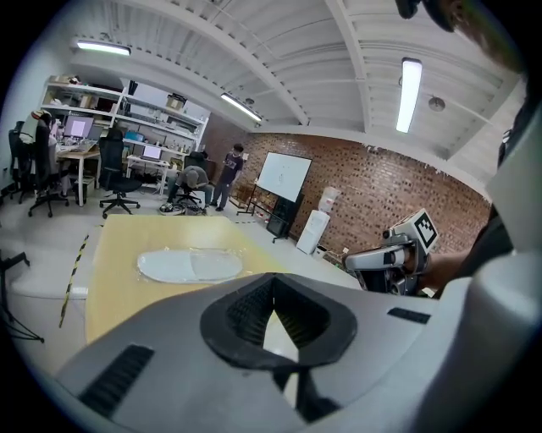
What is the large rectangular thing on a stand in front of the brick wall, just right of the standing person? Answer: It is a whiteboard.
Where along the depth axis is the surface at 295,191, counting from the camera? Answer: 2.40 m
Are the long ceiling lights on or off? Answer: The long ceiling lights are on.
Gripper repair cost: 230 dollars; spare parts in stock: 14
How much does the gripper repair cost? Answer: The gripper repair costs 230 dollars.
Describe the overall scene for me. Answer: This is an indoor workspace with a brick wall, desks, office chairs and shelves in the background. A pale yellow table in front holds a flat, whitish oblong item, and a grey gripper fills the bottom of the view. One person stands towards the back of the room.
